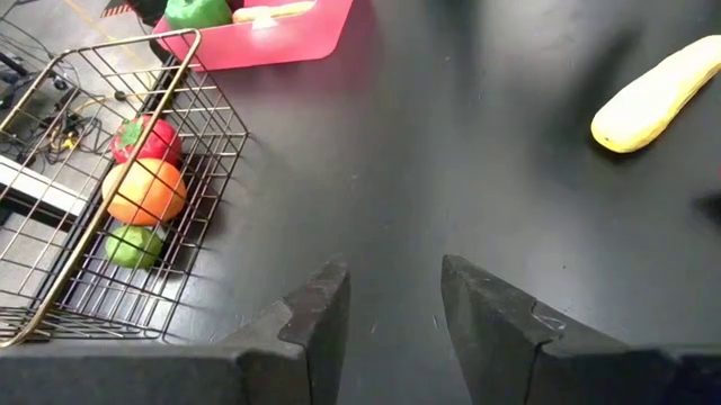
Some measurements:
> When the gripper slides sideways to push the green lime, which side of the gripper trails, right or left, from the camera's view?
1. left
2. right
2. right
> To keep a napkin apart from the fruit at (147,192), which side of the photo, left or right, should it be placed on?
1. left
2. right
2. right
